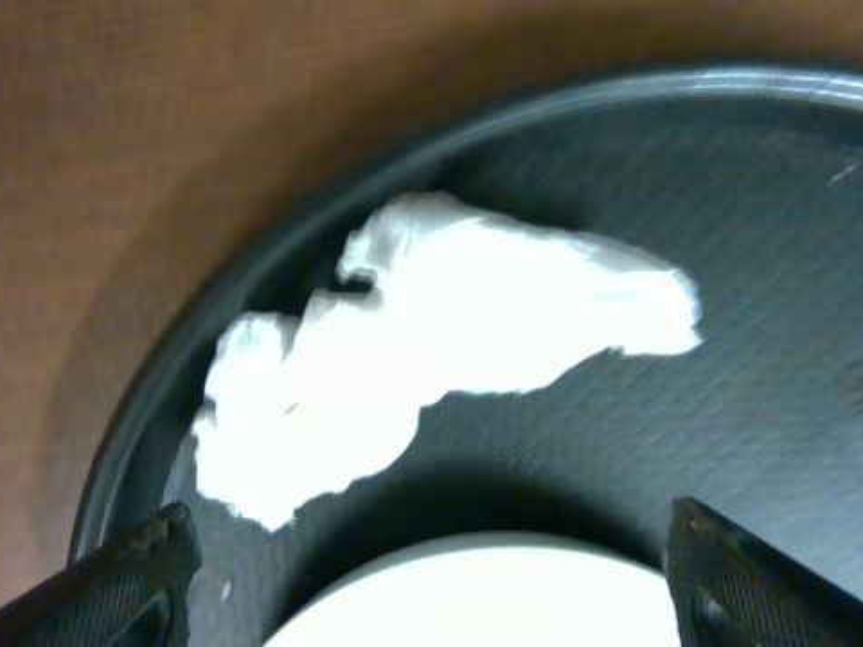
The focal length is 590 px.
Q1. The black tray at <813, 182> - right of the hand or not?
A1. yes

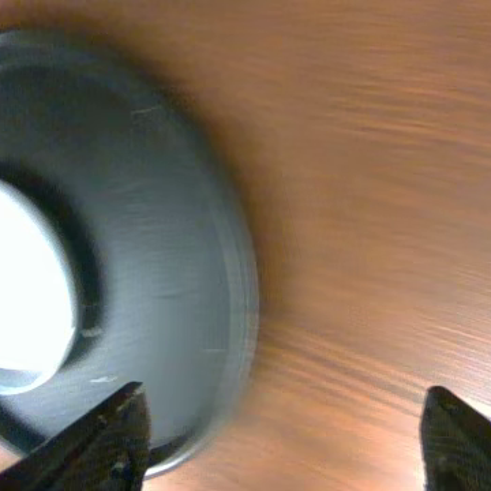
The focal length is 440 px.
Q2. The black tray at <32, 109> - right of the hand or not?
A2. no

